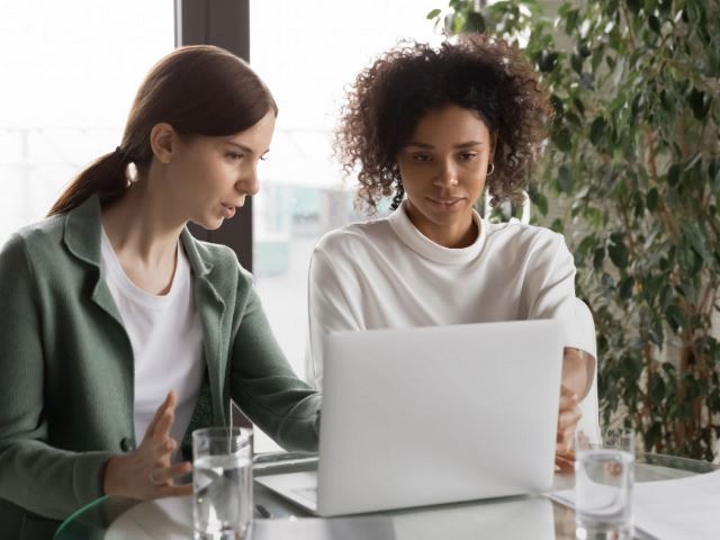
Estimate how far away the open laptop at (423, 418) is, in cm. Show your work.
Edge pixels: (321, 418), (558, 418)
Real size ~ 22.1 cm
Apparent size = 558 - 321 = 237 px
Focal length ~ 1510 px
Distance = focal length * real size / apparent size = 1510 * 22.1 / 237 = 140.8 cm
